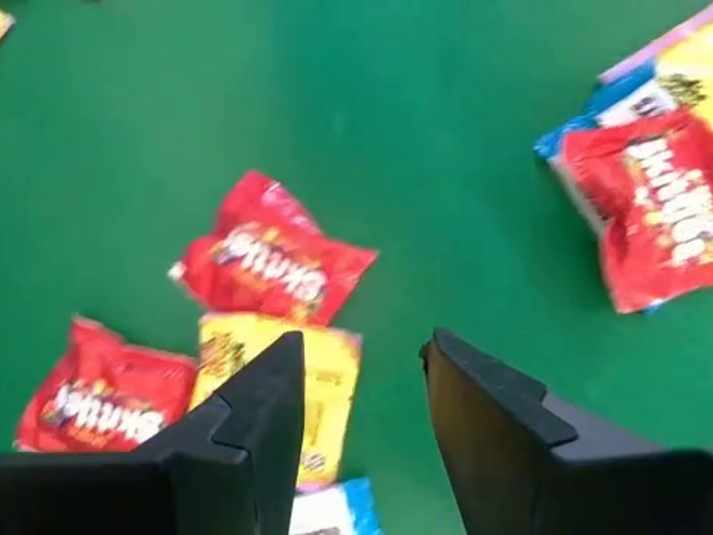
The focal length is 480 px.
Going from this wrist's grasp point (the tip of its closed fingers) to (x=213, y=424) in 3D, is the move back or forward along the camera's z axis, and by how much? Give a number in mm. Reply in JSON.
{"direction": "back", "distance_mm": 46}

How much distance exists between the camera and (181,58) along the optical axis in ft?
0.882

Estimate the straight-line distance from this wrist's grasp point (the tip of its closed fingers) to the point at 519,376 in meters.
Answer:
0.037

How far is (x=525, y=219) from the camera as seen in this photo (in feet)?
0.781

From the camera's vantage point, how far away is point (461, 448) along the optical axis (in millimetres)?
85

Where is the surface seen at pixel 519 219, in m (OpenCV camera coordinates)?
(0.078, -0.023, 0.238)

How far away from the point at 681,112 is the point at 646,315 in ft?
0.301

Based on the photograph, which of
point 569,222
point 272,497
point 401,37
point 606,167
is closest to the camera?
point 272,497

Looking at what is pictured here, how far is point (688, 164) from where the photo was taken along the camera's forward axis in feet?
0.701

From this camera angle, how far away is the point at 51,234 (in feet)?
0.839

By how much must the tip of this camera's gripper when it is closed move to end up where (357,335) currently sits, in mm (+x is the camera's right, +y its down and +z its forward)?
(-3, 14, 124)

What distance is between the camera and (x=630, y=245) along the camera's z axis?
21.1 centimetres

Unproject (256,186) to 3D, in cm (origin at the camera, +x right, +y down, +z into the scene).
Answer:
(-5.2, -4.2, 24.8)

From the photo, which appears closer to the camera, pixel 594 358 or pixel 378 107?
pixel 594 358

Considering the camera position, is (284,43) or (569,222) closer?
(569,222)

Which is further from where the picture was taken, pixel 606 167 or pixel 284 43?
pixel 284 43

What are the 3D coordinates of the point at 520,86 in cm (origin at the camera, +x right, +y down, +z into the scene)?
(8.3, -9.2, 25.0)

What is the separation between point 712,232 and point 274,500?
221mm

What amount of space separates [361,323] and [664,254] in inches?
5.29

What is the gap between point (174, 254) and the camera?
24.8cm

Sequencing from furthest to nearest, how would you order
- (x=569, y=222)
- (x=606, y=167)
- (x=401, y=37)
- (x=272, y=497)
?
(x=401, y=37) → (x=569, y=222) → (x=606, y=167) → (x=272, y=497)

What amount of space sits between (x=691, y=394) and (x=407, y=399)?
0.404 feet

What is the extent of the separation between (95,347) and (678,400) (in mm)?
273

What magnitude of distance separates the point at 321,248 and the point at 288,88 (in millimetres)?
94

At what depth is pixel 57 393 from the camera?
23.1cm

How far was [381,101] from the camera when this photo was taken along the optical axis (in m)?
0.255

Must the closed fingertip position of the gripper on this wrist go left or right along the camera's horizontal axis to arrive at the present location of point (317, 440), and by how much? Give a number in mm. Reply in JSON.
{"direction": "left", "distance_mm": 22}
